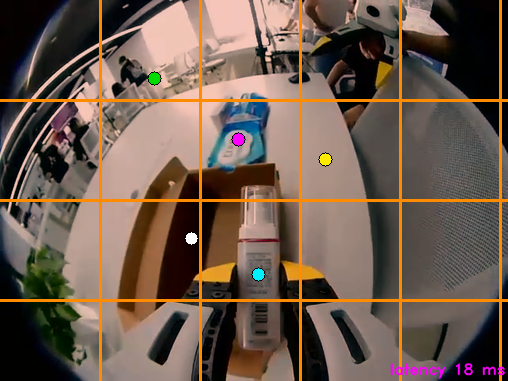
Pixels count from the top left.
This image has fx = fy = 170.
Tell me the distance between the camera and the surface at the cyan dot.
Looking through the camera, the surface at the cyan dot is about 94mm away.

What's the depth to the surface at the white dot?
Looking through the camera, the surface at the white dot is about 258mm away.

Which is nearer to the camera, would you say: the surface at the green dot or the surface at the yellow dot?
Of the surface at the green dot and the surface at the yellow dot, the camera is closer to the surface at the yellow dot.

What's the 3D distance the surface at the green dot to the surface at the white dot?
The distance from the surface at the green dot to the surface at the white dot is 4115mm.

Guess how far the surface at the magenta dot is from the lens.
The scene depth at the surface at the magenta dot is 383mm.

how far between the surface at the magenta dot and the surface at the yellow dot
The straight-line distance between the surface at the magenta dot and the surface at the yellow dot is 205mm.

